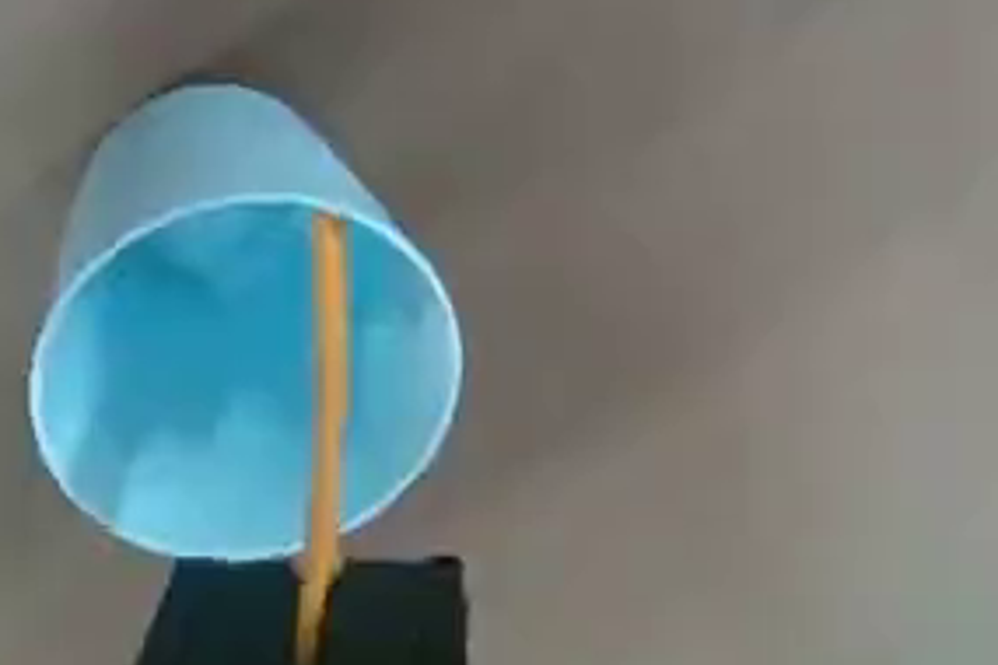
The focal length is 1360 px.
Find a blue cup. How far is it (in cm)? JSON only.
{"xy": [173, 365], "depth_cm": 29.6}
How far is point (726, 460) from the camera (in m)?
0.380
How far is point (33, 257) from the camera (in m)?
0.308
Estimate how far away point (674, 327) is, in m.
0.355
